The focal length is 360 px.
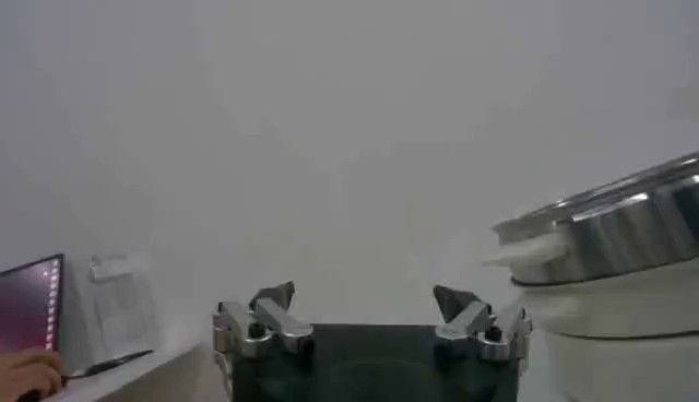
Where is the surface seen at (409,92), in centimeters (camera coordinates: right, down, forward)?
(12.5, -21.9, 72.5)

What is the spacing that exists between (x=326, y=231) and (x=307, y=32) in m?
0.398

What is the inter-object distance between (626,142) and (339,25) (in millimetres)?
650

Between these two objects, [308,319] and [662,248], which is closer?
[662,248]

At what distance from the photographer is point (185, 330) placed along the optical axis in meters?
0.698

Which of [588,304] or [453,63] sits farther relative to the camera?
[453,63]

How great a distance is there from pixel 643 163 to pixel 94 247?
3.787ft

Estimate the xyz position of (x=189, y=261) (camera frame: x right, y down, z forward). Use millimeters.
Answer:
(-309, 118, 704)

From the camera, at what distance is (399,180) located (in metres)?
0.708

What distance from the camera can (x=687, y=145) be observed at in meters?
0.771

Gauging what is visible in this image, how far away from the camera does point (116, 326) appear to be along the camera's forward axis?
66.8cm

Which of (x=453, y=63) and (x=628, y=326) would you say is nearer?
(x=628, y=326)

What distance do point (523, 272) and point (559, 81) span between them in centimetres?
53.0

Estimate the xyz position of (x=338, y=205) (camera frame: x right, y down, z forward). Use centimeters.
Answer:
(-1.8, 0.9, 70.1)

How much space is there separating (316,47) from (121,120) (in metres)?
0.420

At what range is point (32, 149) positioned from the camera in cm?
74.4

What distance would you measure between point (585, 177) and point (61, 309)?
3.631 feet

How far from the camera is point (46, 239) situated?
2.411 ft

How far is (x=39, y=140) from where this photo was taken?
743mm

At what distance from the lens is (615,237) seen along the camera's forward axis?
1.070 feet

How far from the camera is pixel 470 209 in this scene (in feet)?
2.345
